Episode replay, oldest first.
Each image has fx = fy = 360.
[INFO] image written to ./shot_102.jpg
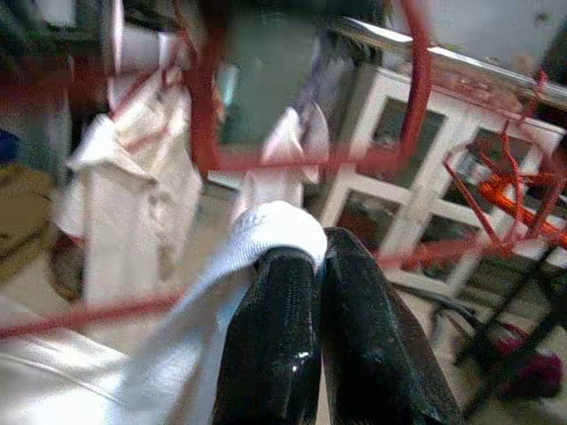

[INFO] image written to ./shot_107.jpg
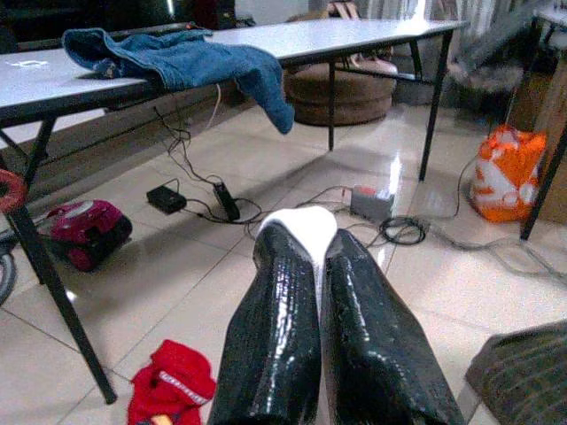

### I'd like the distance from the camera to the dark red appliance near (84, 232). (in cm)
Approximately 112.5 cm.

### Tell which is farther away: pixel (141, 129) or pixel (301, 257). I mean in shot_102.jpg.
Pixel (141, 129).

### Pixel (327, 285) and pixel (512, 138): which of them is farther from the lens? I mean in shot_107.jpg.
Pixel (512, 138).

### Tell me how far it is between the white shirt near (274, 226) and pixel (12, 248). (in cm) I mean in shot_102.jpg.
Approximately 112.0 cm.

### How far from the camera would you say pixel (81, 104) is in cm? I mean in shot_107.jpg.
Approximately 53.8 cm.

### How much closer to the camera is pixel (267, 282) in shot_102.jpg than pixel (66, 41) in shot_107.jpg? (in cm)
50.7 cm.

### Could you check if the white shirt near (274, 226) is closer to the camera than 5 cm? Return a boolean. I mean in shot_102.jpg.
False

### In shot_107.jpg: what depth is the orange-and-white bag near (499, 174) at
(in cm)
Approximately 120.1 cm.

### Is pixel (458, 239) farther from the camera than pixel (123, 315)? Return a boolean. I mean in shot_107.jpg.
True

